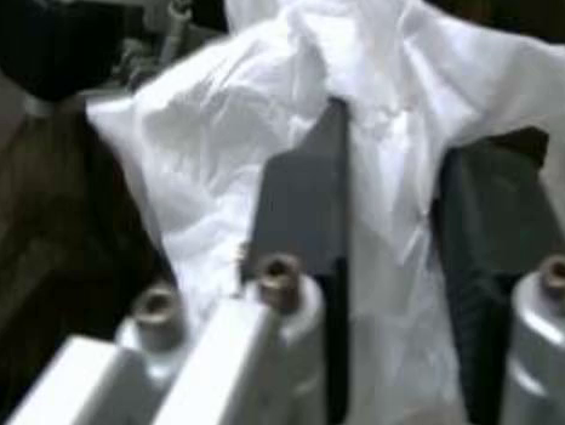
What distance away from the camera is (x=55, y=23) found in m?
0.186

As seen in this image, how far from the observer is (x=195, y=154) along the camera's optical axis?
13.6 cm

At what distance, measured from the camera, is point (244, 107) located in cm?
13.4

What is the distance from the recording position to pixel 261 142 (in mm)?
132

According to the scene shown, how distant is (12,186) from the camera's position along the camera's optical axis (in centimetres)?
21.9

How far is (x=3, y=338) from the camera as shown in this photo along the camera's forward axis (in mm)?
217

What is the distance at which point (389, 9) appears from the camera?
0.127m

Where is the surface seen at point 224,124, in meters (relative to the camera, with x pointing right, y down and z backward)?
(-0.013, -0.015, -0.135)

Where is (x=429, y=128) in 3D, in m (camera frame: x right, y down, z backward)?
(0.030, -0.013, -0.118)

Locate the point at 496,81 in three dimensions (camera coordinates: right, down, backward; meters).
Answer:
(0.044, -0.020, -0.118)

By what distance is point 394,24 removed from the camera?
0.125 m

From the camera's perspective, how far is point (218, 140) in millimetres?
135

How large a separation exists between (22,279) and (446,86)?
0.163 m
